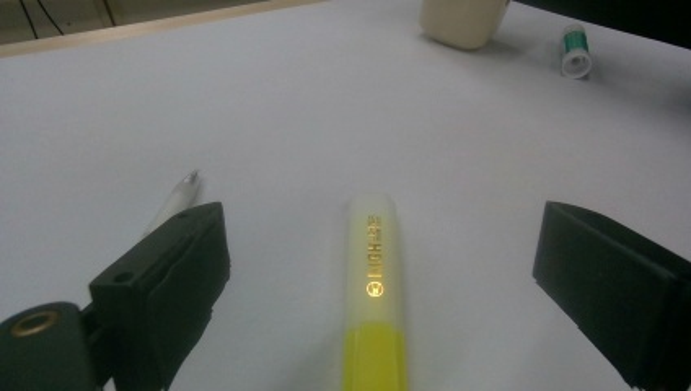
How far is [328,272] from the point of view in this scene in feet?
0.579

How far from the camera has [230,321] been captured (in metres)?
0.156

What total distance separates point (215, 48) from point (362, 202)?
0.260m

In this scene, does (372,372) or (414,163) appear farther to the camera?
(414,163)

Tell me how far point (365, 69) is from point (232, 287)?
0.251 meters

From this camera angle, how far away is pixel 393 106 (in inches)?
11.56

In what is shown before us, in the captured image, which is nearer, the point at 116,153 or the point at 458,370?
the point at 458,370

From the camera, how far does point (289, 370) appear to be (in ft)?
0.469

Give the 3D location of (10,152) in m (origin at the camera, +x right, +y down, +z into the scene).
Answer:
(-0.215, -0.028, 0.225)

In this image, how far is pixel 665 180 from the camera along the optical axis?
9.76 inches

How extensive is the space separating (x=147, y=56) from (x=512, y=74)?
35.6cm

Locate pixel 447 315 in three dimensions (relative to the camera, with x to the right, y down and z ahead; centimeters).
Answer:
(4.7, 5.6, 16.4)

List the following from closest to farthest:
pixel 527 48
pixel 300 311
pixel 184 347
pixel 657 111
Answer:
pixel 184 347
pixel 300 311
pixel 657 111
pixel 527 48

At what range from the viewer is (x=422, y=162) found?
24.4 cm

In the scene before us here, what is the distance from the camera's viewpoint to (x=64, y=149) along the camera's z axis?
9.08 inches

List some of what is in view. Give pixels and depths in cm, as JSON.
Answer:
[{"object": "cup", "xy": [462, 20], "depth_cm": 36.7}, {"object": "highlighter", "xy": [374, 285], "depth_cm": 15.6}]

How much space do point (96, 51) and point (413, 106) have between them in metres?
0.300

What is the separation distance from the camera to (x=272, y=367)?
0.143 m
